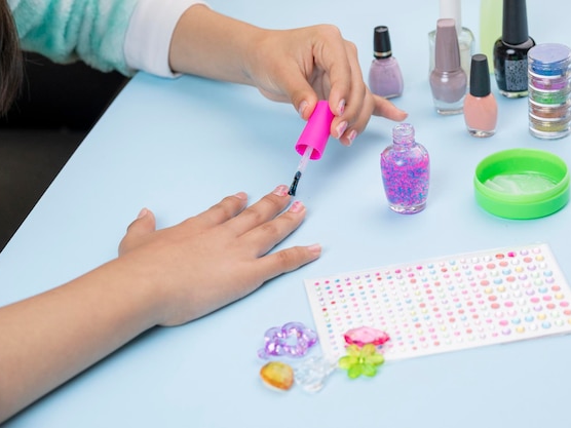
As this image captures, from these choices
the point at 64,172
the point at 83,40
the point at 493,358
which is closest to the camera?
the point at 493,358

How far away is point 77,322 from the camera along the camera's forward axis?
30.1 inches

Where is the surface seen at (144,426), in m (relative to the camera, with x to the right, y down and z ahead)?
(-0.11, 0.17, 0.71)

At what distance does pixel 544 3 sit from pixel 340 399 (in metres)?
0.74

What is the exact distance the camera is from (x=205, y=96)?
1167mm

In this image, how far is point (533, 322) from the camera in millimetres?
740

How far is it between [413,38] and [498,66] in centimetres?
18

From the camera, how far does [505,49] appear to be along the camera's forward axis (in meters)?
1.03

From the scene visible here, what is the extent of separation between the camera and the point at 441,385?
701mm

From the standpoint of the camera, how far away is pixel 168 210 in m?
0.96

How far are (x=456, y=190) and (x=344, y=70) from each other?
0.19m

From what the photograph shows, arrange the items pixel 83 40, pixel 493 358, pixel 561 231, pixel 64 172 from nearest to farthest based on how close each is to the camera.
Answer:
1. pixel 493 358
2. pixel 561 231
3. pixel 64 172
4. pixel 83 40

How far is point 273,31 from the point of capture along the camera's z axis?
1102mm

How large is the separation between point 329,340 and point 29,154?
831mm

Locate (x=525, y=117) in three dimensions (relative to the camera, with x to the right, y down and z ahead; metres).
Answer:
(0.27, -0.11, 1.02)

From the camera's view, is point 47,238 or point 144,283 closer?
point 144,283

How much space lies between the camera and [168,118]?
113cm

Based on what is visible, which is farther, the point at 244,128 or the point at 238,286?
the point at 244,128

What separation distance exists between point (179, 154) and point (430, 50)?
33 cm

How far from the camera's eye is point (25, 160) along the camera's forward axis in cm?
142

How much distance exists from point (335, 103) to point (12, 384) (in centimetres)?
45

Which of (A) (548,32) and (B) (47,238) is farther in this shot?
(A) (548,32)

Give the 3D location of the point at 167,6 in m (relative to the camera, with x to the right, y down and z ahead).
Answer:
(-0.16, -0.28, 1.21)
